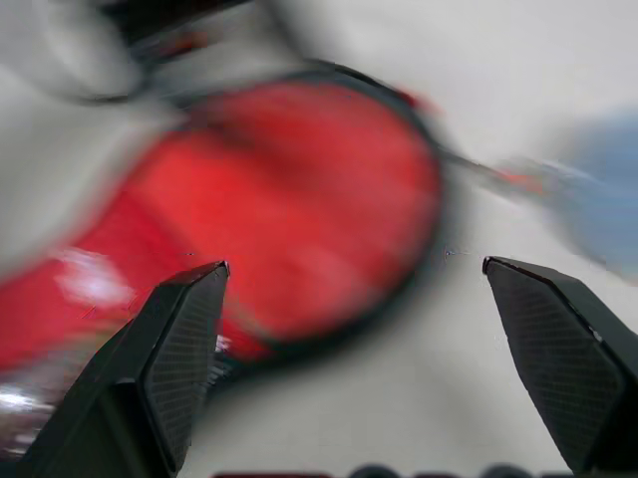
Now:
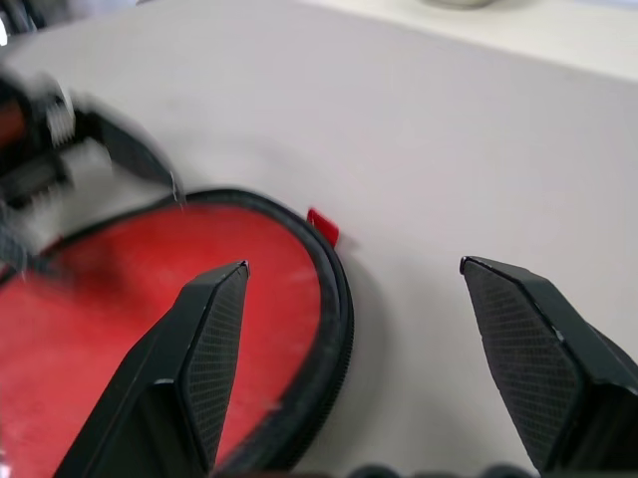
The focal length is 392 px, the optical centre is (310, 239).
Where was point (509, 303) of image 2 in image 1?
on the gripper
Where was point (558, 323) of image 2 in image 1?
on the gripper
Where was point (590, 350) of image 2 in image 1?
on the gripper
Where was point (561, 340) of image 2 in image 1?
on the gripper
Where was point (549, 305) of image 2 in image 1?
on the gripper
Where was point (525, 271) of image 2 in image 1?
on the gripper
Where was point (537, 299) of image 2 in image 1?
on the gripper
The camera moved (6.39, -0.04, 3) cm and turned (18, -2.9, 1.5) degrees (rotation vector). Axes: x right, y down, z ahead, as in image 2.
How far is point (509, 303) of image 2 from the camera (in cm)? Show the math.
Match in image 1: it moves with the camera, so can't triangulate
Depth by eye ~ 8.0 cm
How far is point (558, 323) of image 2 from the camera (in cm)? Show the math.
Match in image 1: it moves with the camera, so can't triangulate
Depth by eye ~ 6.7 cm
